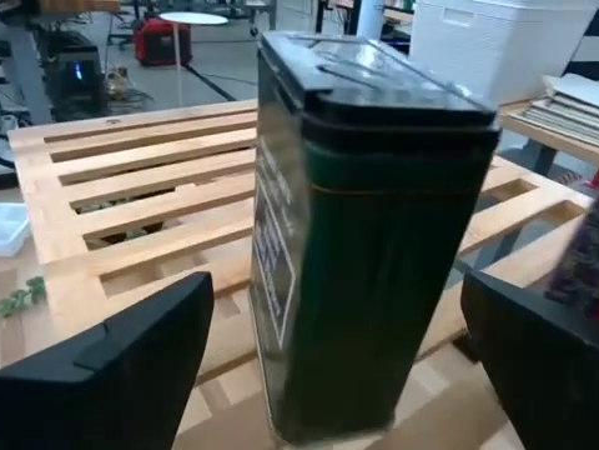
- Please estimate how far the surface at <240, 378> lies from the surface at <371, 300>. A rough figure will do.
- 26 centimeters.
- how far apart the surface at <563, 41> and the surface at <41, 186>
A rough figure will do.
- 111 centimeters.
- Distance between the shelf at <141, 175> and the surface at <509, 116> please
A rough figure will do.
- 89 centimeters.
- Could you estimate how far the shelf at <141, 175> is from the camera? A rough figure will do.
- 20 centimeters.
